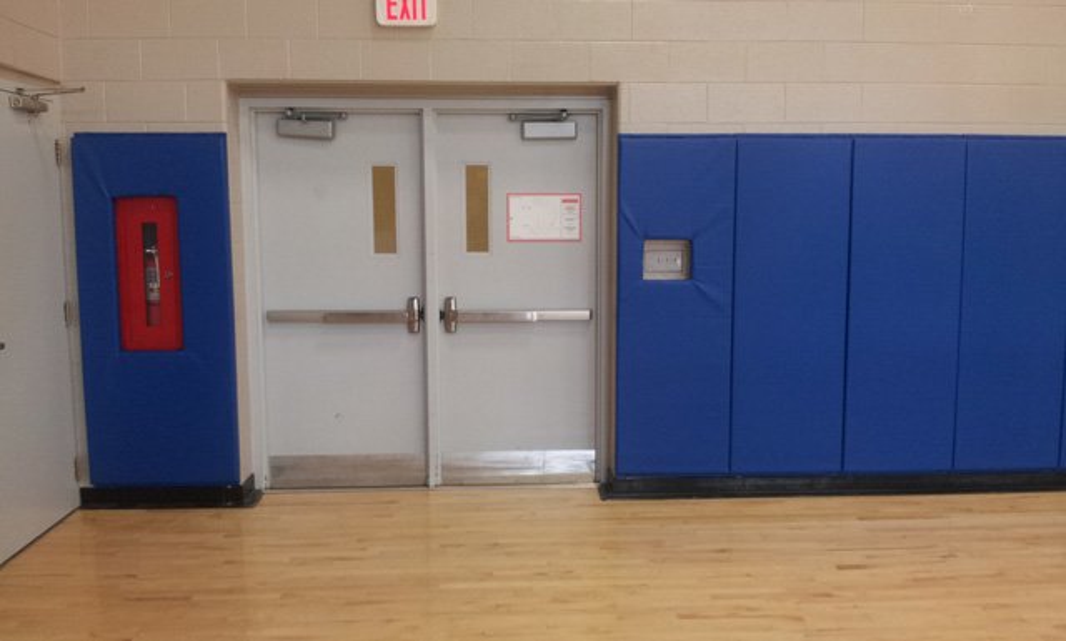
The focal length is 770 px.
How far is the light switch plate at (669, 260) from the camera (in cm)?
409.0
